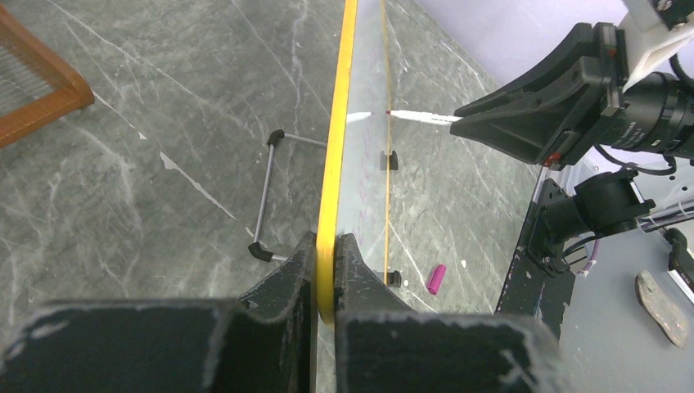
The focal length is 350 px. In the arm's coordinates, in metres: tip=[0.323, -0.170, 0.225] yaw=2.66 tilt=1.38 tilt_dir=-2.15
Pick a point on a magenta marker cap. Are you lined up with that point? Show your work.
Magenta marker cap: pixel (439, 270)
Going straight down, the gripper lands at: (331, 240)
Gap right in the image ≈ 0.249 m
Gap up in the image ≈ 0.074 m, after correcting for the viewing angle (in raw pixels, the point is below the landing spot)
Image right, in the arm's axes = (cos(yaw), sin(yaw)) = (cos(2.66), sin(2.66)) = (-0.886, 0.463)
Image up, in the arm's axes = (-sin(yaw), cos(yaw)) = (-0.463, -0.886)
Move = gap right * image right + gap up * image up = 0.249 * (-0.886, 0.463) + 0.074 * (-0.463, -0.886) = (-0.255, 0.050) m
Goal = tip + move = (0.323, -0.170) + (-0.255, 0.050) = (0.068, -0.120) m
Distance to move = sqrt((-0.255)^2 + 0.050^2) = 0.260 m
Lined up (within 0.02 m)? 0.260 >= 0.02, so no
